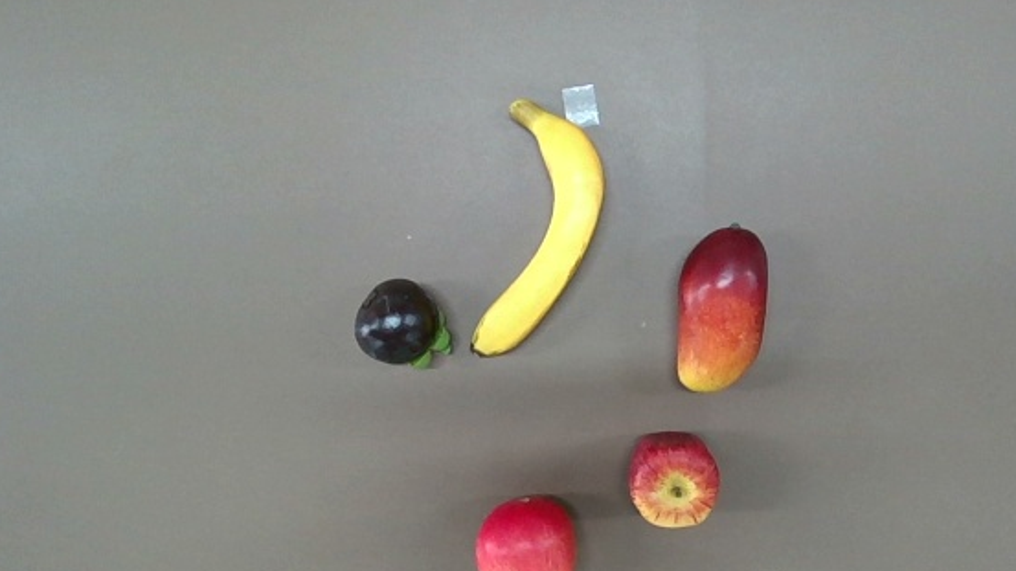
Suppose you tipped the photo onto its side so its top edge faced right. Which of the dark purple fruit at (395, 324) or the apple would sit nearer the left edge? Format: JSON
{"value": "the apple"}
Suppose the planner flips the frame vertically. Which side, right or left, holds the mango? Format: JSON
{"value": "right"}
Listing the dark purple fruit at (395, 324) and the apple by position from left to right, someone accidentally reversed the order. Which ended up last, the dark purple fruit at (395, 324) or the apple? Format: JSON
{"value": "the dark purple fruit"}
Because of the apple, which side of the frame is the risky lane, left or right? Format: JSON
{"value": "right"}
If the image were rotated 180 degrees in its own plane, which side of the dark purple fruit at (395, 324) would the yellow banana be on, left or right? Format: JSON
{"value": "left"}
